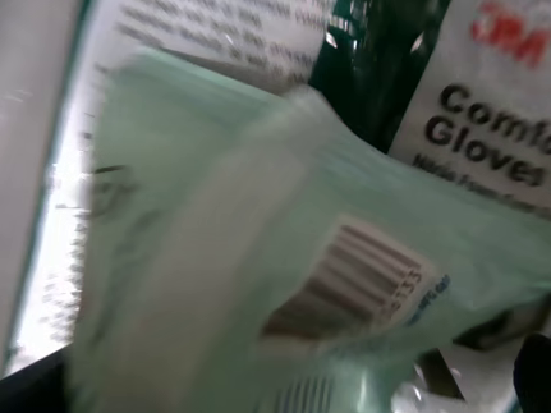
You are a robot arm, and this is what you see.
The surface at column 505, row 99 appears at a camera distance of 82 mm.
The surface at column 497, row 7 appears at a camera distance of 79 mm.
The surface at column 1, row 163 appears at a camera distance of 111 mm.
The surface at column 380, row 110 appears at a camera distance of 87 mm.
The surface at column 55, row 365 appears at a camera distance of 81 mm.
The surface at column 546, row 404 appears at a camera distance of 80 mm.
